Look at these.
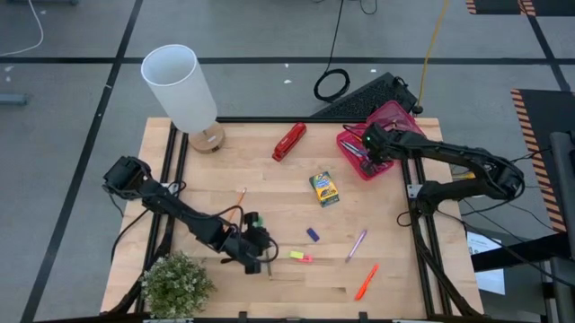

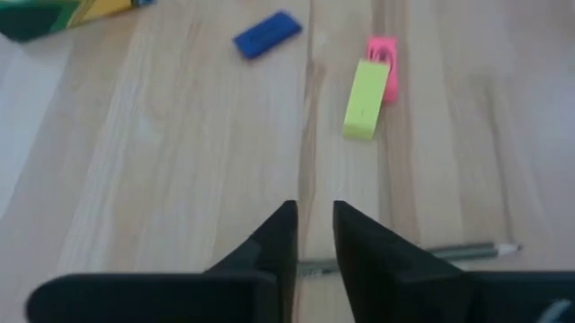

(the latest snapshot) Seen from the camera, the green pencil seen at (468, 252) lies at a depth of six inches.
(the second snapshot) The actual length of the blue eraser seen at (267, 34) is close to two inches.
